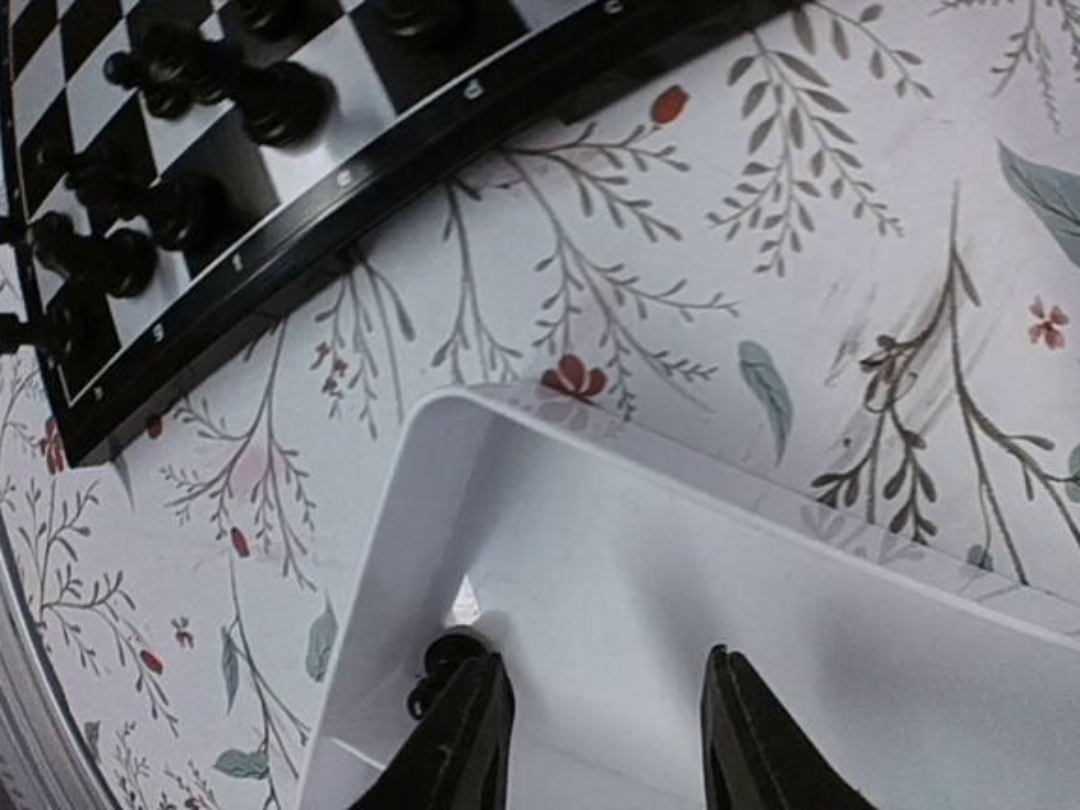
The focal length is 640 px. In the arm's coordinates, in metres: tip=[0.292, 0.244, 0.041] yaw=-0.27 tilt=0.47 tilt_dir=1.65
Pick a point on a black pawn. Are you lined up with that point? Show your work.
Black pawn: at (272, 8)
Spot straight below the gripper: (630, 603)
Error right in the picture: about -0.074 m
Error up in the picture: about 0.133 m
Picture right, in the arm's axes = (cos(yaw), sin(yaw)) = (cos(-0.27), sin(-0.27)) = (0.964, -0.267)
Picture up, in the arm's axes = (-sin(yaw), cos(yaw)) = (0.267, 0.964)
Move = error right * picture right + error up * picture up = -0.074 * (0.964, -0.267) + 0.133 * (0.267, 0.964) = (-0.036, 0.148) m
Target = tip + move = (0.292, 0.244) + (-0.036, 0.148) = (0.256, 0.392) m
Length of the move = sqrt((-0.036)^2 + 0.148^2) = 0.152 m
Lined up (within 0.02 m)? 0.152 >= 0.02, so no
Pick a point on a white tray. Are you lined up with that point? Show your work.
White tray: at (617, 552)
Spot straight below the gripper: (630, 603)
Error right in the picture: about -0.002 m
Error up in the picture: about 0.012 m
Picture right, in the arm's axes = (cos(yaw), sin(yaw)) = (cos(-0.27), sin(-0.27)) = (0.964, -0.267)
Picture up, in the arm's axes = (-sin(yaw), cos(yaw)) = (0.267, 0.964)
Move = error right * picture right + error up * picture up = -0.002 * (0.964, -0.267) + 0.012 * (0.267, 0.964) = (0.001, 0.012) m
Target = tip + move = (0.292, 0.244) + (0.001, 0.012) = (0.293, 0.256) m
Length of the move = sqrt(0.001^2 + 0.012^2) = 0.012 m
Lined up (within 0.02 m)? 0.012 < 0.02, so yes
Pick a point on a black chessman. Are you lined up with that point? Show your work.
Black chessman: at (284, 102)
Spot straight below the gripper: (630, 603)
Error right in the picture: about -0.065 m
Error up in the picture: about 0.106 m
Picture right, in the arm's axes = (cos(yaw), sin(yaw)) = (cos(-0.27), sin(-0.27)) = (0.964, -0.267)
Picture up, in the arm's axes = (-sin(yaw), cos(yaw)) = (0.267, 0.964)
Move = error right * picture right + error up * picture up = -0.065 * (0.964, -0.267) + 0.106 * (0.267, 0.964) = (-0.034, 0.120) m
Target = tip + move = (0.292, 0.244) + (-0.034, 0.120) = (0.258, 0.364) m
Length of the move = sqrt((-0.034)^2 + 0.120^2) = 0.125 m
Lined up (within 0.02 m)? 0.125 >= 0.02, so no
